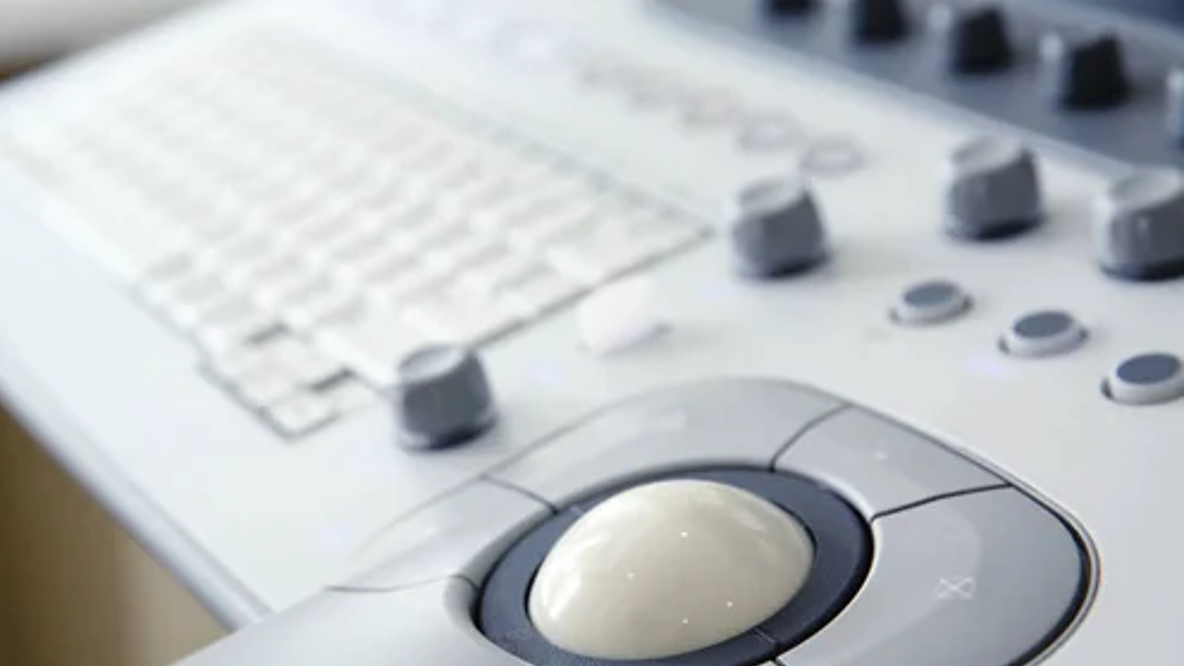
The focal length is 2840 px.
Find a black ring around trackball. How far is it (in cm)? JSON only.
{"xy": [726, 655], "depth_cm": 54.4}
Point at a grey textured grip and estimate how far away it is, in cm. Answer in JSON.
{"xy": [991, 189], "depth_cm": 67.3}
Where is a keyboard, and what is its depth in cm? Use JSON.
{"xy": [323, 216], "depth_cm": 77.4}
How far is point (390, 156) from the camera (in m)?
0.805
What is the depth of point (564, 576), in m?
0.562
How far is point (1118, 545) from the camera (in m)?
0.553
